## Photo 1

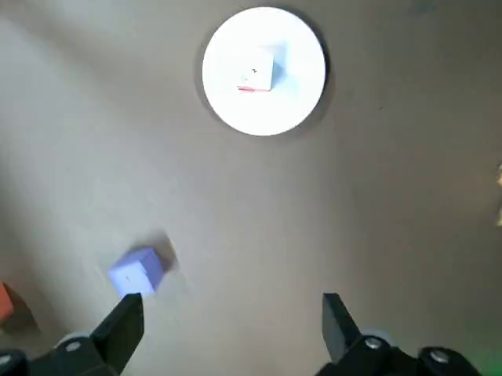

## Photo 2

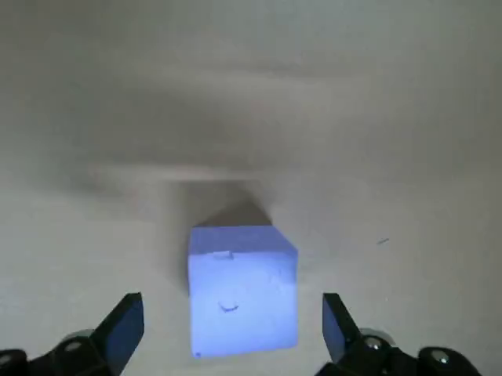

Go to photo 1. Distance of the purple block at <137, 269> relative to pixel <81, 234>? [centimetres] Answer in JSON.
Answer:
{"result_cm": 14.2}
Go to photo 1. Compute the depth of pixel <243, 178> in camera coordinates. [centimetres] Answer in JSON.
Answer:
{"result_cm": 51.4}
